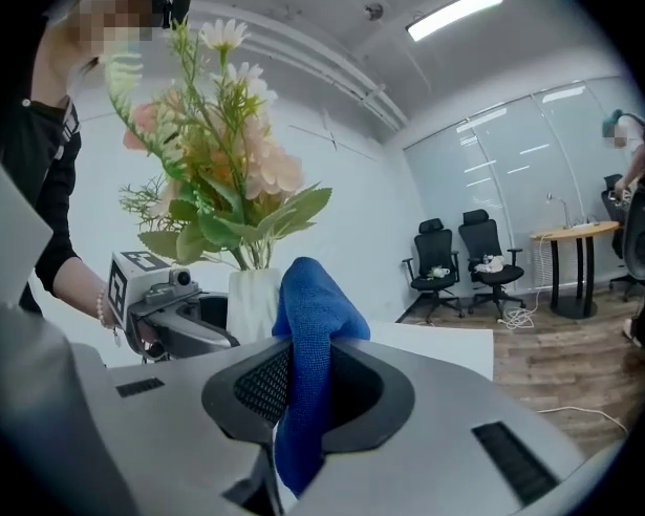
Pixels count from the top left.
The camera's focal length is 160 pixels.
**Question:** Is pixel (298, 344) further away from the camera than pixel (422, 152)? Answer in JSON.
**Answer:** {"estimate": false}

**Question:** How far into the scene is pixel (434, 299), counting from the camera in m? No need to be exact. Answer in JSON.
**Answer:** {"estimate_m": 1.7}

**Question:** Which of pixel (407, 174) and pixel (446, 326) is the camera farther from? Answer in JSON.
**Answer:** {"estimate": "pixel (407, 174)"}

